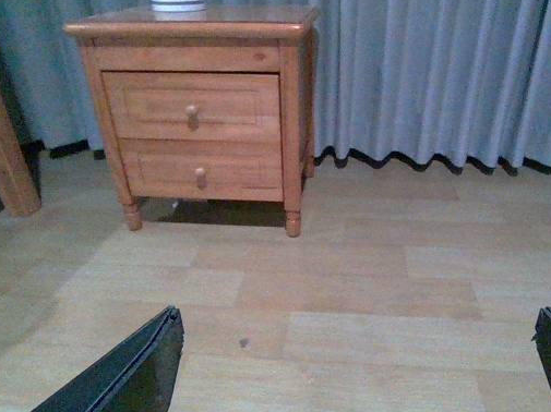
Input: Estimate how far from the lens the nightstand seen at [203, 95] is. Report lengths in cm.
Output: Maybe 88.8 centimeters.
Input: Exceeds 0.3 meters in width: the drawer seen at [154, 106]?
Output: no
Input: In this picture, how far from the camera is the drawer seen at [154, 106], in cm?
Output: The camera is 90.6 centimeters from the drawer seen at [154, 106].
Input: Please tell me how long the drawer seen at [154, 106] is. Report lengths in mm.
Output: 360 millimeters or so.
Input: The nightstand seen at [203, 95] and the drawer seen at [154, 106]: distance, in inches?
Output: Best guess: 4.4 inches.
